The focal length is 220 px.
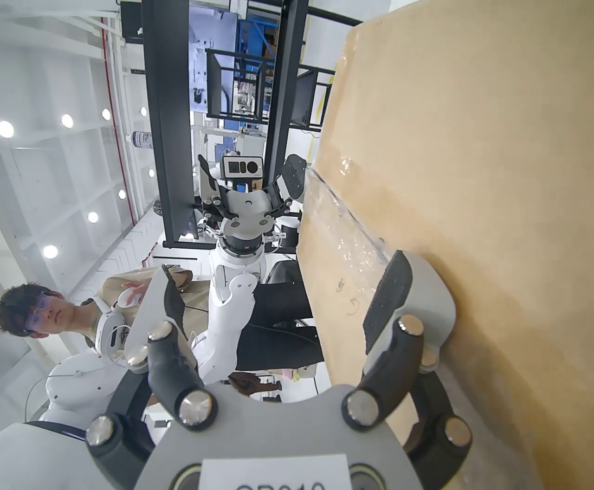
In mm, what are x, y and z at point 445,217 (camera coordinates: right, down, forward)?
(66, -11, 94)

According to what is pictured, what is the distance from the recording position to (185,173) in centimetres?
76.2

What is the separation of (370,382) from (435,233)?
6.9 cm

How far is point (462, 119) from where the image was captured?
87 mm

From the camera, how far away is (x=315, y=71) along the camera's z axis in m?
1.336

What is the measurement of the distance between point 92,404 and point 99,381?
40 millimetres

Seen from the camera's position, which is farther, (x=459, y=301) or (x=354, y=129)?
(x=354, y=129)

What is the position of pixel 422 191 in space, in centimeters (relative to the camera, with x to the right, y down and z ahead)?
(6.1, -2.4, 10.3)

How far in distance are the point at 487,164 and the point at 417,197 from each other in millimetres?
31

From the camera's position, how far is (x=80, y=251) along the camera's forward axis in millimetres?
4080

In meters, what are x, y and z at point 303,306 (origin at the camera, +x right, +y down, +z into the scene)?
(0.040, 0.225, 0.797)

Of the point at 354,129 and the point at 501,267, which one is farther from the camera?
the point at 354,129

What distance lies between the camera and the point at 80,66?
3503 mm

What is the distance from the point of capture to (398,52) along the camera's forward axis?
123mm

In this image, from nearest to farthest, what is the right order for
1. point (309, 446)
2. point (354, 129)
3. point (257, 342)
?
point (309, 446)
point (354, 129)
point (257, 342)

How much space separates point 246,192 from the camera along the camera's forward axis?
0.975 feet

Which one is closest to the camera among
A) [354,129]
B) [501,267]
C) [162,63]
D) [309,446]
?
[309,446]

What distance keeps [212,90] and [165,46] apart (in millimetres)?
783

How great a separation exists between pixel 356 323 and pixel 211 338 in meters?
0.422

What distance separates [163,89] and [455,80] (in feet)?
2.215

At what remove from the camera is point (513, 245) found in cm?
7.0

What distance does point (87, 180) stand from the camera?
4075mm

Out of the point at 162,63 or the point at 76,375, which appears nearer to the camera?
the point at 76,375
